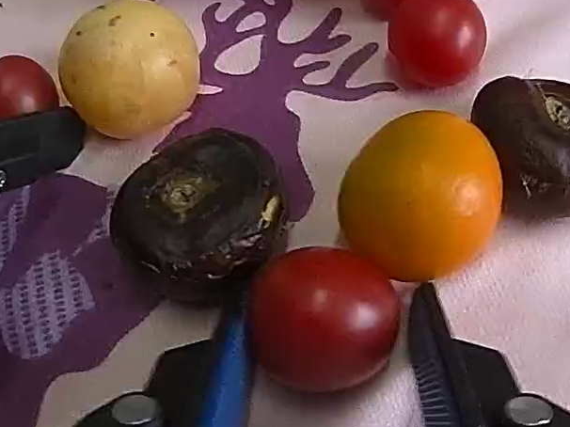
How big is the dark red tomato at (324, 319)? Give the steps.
True span ~ 2.9 cm
Endpoints: (248, 319), (398, 319)
Span in pixels = 398 - 248 = 150 px
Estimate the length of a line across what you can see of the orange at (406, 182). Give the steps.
True span ~ 3.2 cm
Endpoints: (362, 149), (486, 242)
Span in pixels = sqrt((486 - 362)**2 + (242 - 149)**2) = 155 px
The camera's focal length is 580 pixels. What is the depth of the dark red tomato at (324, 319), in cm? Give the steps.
Depth = focal length * true span / span in pixels = 580 * 2.9 / 150 = 11.2 cm
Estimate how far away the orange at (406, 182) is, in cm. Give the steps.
Depth = focal length * true span / span in pixels = 580 * 3.2 / 155 = 12.0 cm
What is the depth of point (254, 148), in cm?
13.3
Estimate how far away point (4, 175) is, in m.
0.125
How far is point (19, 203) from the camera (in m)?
0.152
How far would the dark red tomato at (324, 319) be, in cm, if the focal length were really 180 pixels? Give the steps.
Depth = focal length * true span / span in pixels = 180 * 2.9 / 150 = 3.5 cm
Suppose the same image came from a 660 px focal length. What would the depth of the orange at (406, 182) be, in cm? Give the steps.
Depth = focal length * true span / span in pixels = 660 * 3.2 / 155 = 13.6 cm
